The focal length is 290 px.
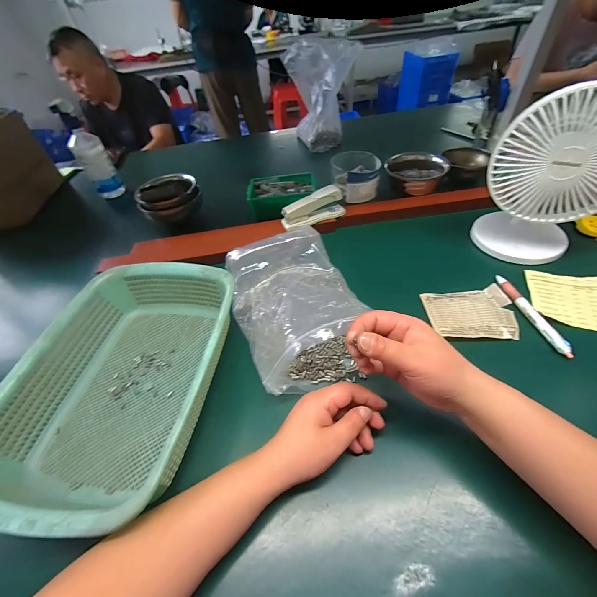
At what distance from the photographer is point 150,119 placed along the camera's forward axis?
1.413 m

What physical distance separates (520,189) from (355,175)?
10.48 inches

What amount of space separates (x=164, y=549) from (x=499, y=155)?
1.887ft

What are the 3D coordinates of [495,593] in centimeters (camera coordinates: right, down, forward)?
(15.3, 23.0, 22.4)

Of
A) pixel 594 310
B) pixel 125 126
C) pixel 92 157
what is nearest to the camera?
pixel 594 310

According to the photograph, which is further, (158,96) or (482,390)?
(158,96)

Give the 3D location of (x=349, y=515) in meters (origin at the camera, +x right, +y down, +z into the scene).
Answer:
(0.047, 0.201, 0.266)

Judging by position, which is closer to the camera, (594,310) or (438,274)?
(594,310)

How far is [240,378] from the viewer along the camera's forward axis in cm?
37.5

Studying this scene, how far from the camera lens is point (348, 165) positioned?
61.1 cm

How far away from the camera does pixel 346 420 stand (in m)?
0.278

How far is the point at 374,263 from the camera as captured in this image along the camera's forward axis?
1.961ft

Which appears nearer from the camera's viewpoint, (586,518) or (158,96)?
(586,518)

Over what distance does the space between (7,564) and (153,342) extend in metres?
0.784

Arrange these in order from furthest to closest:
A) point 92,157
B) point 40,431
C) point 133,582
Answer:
point 92,157 → point 40,431 → point 133,582

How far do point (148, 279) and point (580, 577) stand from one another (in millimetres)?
535

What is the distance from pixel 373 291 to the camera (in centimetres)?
59.8

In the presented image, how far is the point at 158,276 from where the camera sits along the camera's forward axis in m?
0.409

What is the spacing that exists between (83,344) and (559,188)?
67.5 cm

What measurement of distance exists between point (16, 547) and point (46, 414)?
706 millimetres

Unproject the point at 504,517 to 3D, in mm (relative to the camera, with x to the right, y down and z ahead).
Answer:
(180, 192, 252)

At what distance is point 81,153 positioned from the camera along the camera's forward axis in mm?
677

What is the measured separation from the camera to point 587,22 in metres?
0.958
